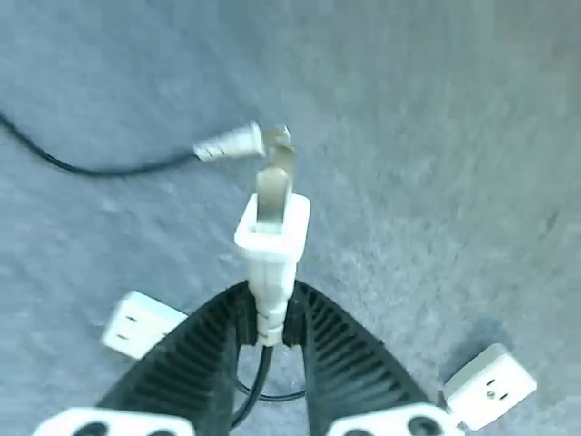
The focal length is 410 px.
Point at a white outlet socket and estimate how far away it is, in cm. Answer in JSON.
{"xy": [136, 324], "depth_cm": 23.2}
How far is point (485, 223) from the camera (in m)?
0.255
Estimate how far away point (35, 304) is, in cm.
24.0
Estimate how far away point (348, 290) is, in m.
0.252
